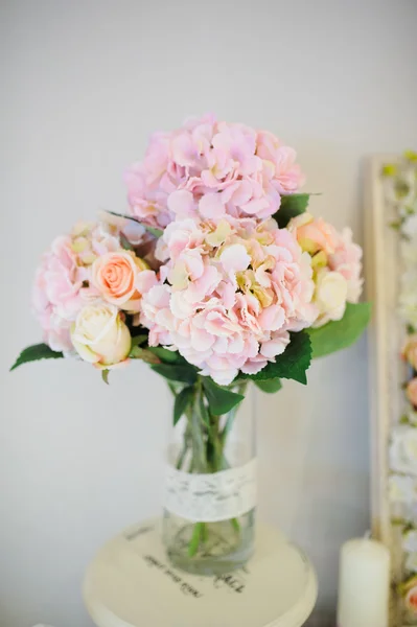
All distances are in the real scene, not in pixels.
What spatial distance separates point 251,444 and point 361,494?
14.4 inches

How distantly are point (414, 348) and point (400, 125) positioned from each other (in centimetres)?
46

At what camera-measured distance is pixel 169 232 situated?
0.66 metres

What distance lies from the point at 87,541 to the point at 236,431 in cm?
46

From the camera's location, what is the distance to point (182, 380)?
764 mm

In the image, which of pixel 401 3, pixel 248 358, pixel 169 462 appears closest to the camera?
pixel 248 358

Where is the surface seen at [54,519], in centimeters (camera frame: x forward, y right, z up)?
(104, -31, -42)

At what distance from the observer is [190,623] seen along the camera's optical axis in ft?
2.36

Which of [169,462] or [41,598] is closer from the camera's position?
[169,462]

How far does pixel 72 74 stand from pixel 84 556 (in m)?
0.97

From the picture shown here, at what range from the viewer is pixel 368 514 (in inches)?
42.6

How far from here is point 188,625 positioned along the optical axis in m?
0.71

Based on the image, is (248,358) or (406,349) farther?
(406,349)

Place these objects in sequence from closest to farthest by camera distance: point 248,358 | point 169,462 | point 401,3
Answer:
point 248,358, point 169,462, point 401,3

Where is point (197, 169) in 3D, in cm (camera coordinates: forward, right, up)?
(69, -2, 20)

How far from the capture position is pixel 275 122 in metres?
1.02

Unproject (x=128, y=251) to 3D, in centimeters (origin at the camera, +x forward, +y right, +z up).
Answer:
(69, -11, 8)

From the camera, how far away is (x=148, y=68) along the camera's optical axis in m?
1.00

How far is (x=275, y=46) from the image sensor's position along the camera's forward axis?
101 centimetres

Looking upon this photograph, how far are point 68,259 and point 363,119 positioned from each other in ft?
2.24

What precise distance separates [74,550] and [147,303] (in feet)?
2.20

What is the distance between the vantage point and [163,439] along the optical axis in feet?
3.44
